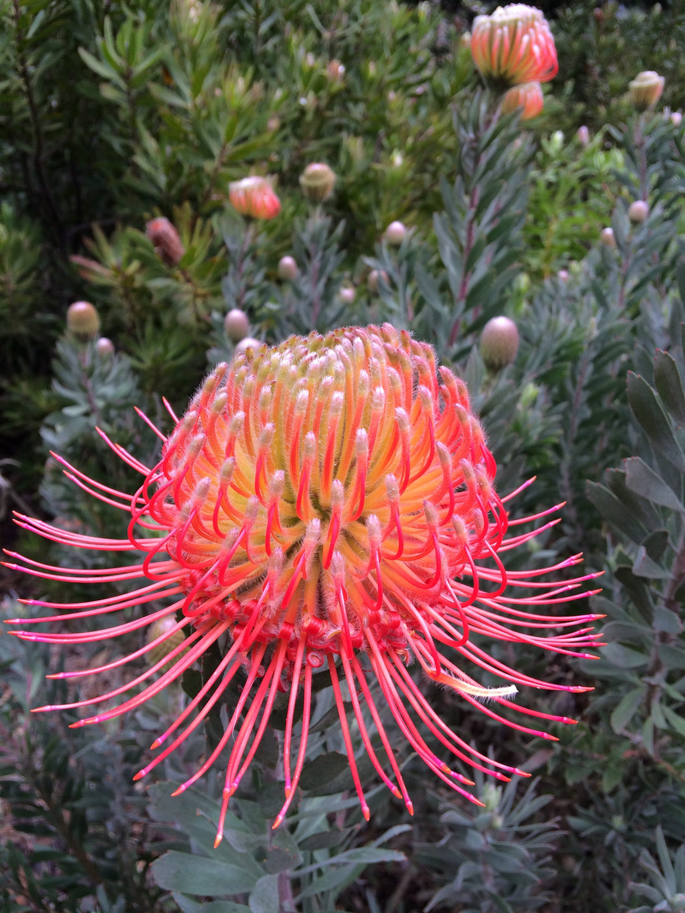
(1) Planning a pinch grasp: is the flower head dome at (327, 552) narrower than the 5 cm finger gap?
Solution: no
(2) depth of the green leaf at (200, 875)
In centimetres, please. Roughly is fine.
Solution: 20 cm
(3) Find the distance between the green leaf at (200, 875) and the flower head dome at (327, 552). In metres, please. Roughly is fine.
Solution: 0.09 m
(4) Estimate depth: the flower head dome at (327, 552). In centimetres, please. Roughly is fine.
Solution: 17 cm
